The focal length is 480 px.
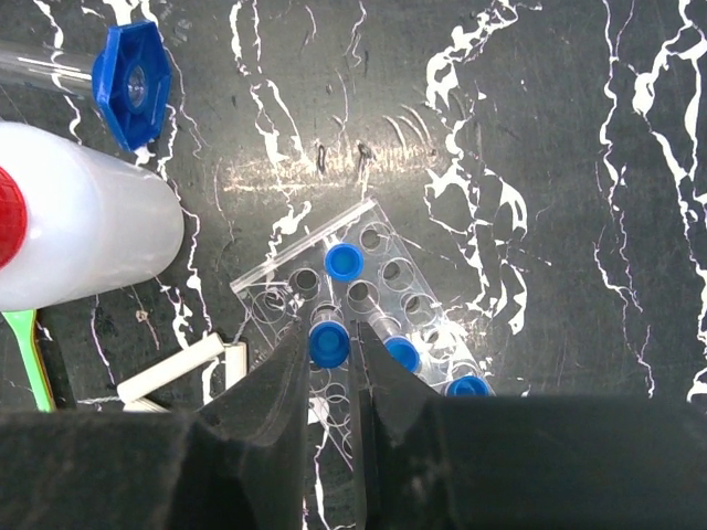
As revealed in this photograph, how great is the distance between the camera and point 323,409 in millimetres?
251

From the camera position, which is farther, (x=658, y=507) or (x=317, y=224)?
(x=317, y=224)

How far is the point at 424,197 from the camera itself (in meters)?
0.248

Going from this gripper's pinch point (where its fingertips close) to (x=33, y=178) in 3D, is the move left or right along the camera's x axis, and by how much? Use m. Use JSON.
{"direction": "left", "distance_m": 0.076}

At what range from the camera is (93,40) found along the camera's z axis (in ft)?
0.759

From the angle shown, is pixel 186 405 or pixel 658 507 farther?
pixel 186 405

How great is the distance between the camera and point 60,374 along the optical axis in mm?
241

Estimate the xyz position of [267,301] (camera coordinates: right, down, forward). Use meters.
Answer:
(-0.044, 0.019, 0.245)

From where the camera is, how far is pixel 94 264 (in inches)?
5.93

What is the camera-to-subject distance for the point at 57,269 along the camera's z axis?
0.453ft

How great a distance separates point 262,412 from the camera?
0.077m

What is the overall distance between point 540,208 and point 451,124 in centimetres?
6.4

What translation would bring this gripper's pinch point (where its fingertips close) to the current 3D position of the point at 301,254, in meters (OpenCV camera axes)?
(-0.014, -0.024, 0.096)

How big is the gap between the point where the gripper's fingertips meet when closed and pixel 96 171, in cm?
8.7

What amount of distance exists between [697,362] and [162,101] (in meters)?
0.313

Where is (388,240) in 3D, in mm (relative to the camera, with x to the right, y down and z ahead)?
(18, -13, 248)

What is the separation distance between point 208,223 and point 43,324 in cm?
9.9

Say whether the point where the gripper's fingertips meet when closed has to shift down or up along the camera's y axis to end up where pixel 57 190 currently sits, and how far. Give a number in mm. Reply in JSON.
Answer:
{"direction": "up", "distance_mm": 41}

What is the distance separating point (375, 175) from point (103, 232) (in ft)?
0.448

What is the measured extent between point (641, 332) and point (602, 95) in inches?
5.01

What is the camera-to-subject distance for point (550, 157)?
0.824ft

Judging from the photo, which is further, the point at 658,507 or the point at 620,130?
the point at 620,130

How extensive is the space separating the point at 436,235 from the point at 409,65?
0.286 ft

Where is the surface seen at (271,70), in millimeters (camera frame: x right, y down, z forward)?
(-41, -98, 239)

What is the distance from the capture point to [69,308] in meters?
0.239

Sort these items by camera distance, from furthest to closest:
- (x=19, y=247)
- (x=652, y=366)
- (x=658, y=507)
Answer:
(x=652, y=366) → (x=19, y=247) → (x=658, y=507)

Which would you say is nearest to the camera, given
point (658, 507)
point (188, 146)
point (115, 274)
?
point (658, 507)
